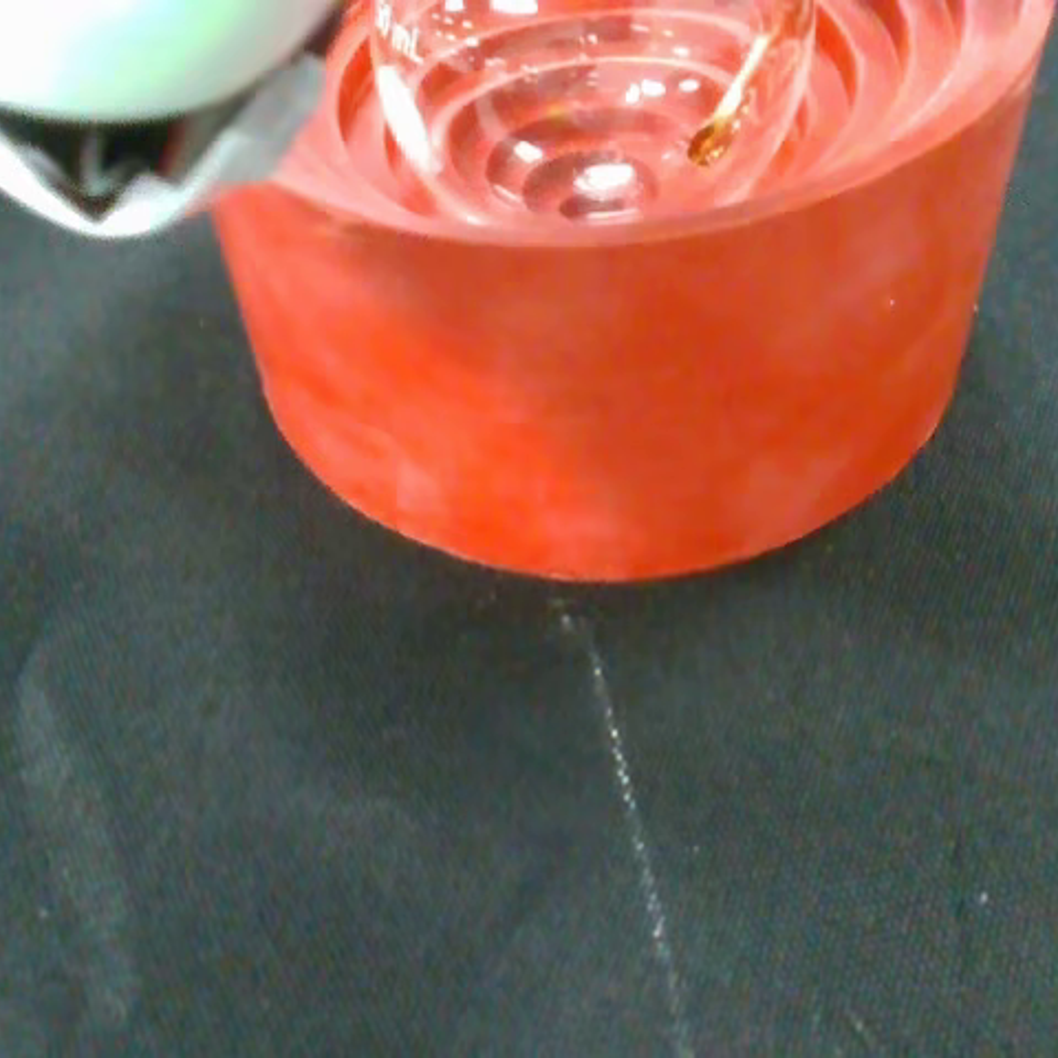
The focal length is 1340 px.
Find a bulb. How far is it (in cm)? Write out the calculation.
Pixel: (583, 111)
Opposite edges: (384, 111), (794, 111)
Apparent size = 794 - 384 = 410 px
True size: about 4.5 cm
Depth = focal length * true size / apparent size = 1340 * 4.5 / 410 = 14.7 cm
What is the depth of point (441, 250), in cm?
12.2
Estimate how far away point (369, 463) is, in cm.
15.6
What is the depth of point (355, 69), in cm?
16.1
